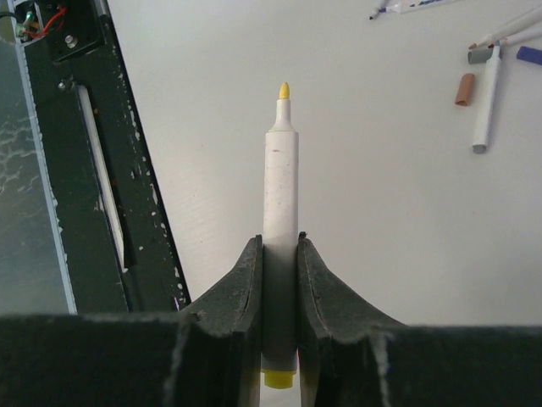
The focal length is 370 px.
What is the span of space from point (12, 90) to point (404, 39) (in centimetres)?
47.5

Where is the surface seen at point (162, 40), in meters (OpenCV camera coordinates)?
(-0.130, -0.195, 0.440)

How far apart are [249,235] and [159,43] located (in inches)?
10.17

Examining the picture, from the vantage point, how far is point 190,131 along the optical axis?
40.9cm

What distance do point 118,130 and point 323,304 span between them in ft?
1.34

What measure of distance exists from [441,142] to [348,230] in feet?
0.41

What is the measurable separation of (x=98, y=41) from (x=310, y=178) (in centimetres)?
31.4

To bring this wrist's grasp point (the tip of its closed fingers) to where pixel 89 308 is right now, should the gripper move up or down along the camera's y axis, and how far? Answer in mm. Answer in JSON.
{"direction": "down", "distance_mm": 93}

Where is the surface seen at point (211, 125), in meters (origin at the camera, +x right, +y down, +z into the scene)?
(-0.065, -0.085, 0.405)

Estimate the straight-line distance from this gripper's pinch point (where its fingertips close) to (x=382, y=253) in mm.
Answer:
219

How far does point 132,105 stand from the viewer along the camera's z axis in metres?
0.43

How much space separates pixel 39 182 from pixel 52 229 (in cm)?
6.1

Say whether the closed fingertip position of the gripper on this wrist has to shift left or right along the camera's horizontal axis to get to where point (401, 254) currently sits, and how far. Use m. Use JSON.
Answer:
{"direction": "right", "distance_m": 0.118}

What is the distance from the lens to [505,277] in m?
0.32

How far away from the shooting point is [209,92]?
1.355 ft

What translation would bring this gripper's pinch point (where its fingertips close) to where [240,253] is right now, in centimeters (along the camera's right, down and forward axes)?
(-3.5, 3.3, 22.2)

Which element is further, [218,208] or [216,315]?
[218,208]

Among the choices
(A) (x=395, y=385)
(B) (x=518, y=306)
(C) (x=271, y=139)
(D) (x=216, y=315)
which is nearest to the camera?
(A) (x=395, y=385)

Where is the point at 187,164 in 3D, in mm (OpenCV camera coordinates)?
(-90, -43, 402)

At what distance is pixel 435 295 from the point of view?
325 mm

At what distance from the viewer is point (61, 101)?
0.45 metres

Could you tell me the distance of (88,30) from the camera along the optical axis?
454mm

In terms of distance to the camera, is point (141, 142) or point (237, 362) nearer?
point (237, 362)

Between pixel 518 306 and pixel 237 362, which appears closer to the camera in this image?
pixel 237 362

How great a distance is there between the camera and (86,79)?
1.479ft

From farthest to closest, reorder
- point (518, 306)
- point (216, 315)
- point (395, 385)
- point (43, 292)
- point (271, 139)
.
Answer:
point (43, 292), point (518, 306), point (271, 139), point (216, 315), point (395, 385)

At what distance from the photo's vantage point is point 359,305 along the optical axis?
8.2cm
